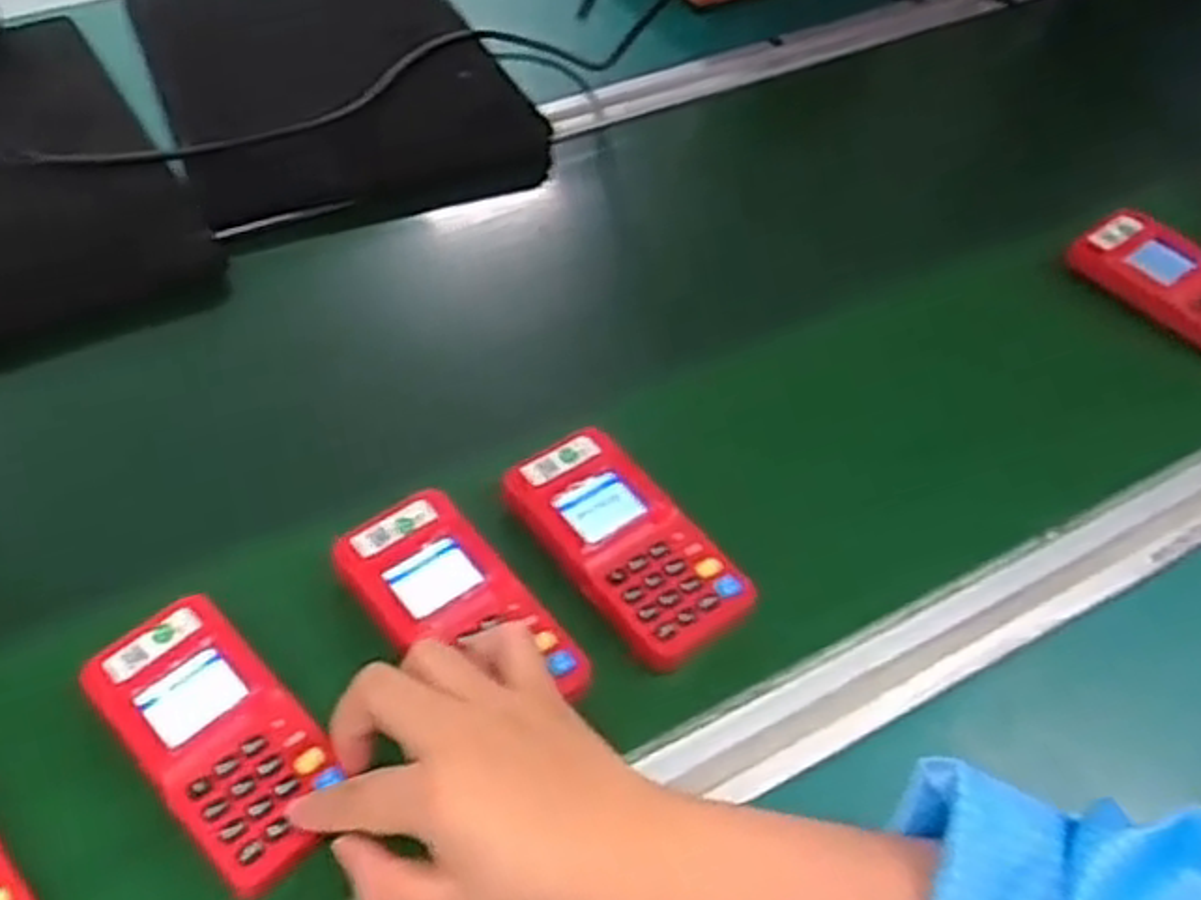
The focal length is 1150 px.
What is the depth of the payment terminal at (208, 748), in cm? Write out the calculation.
Endpoints: (133, 629), (306, 857)
Physical size ~ 11.8 cm
Apparent size = sqrt((306 - 133)**2 + (857 - 629)**2) = 286 px
Distance from the camera = focal length * physical size / apparent size = 1150 * 11.8 / 286 = 47.4 cm
